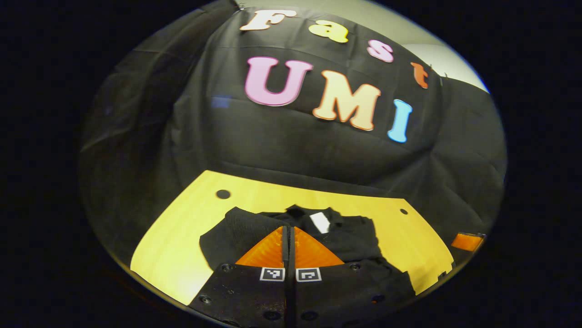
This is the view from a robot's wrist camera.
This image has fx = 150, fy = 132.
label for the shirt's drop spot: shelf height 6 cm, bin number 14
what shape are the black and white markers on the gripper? they look square.
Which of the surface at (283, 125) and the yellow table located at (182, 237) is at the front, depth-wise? the yellow table located at (182, 237)
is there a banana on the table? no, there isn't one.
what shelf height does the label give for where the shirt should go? the label gives a shelf height of 6 cm.
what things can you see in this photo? there's a black shirt on a yellowish table, colorful letters on a dark cloth, and a gripper with orange fingers and black and white markers.
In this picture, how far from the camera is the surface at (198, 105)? 54.5 cm
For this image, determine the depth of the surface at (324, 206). 46.6 cm
